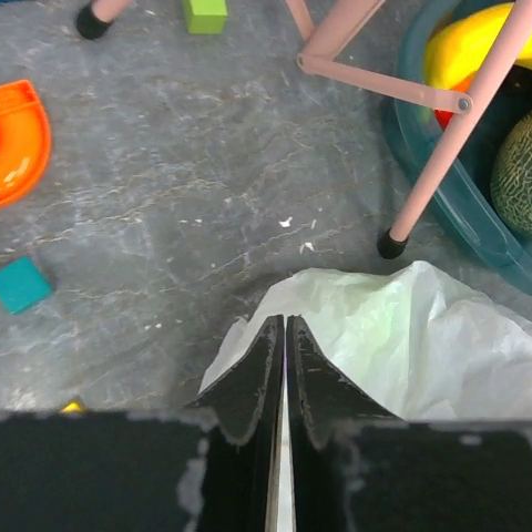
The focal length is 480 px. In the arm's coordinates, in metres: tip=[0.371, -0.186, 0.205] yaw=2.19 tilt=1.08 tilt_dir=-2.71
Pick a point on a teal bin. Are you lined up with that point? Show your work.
Teal bin: at (479, 237)
Going straight down, the gripper lands at: (192, 338)
Offset right in the image: about 0.183 m
Offset up in the image: about 0.069 m
Image right, in the arm's axes = (cos(yaw), sin(yaw)) = (cos(2.19), sin(2.19)) = (-0.580, 0.814)
Image up, in the arm's axes = (-sin(yaw), cos(yaw)) = (-0.814, -0.580)
Move = offset right * image right + offset up * image up = 0.183 * (-0.580, 0.814) + 0.069 * (-0.814, -0.580) = (-0.162, 0.109) m
New position = tip + move = (0.371, -0.186) + (-0.162, 0.109) = (0.209, -0.077) m
Length of the move = sqrt((-0.162)^2 + 0.109^2) = 0.195 m
Lined up (within 0.02 m)? 0.195 >= 0.02, so no
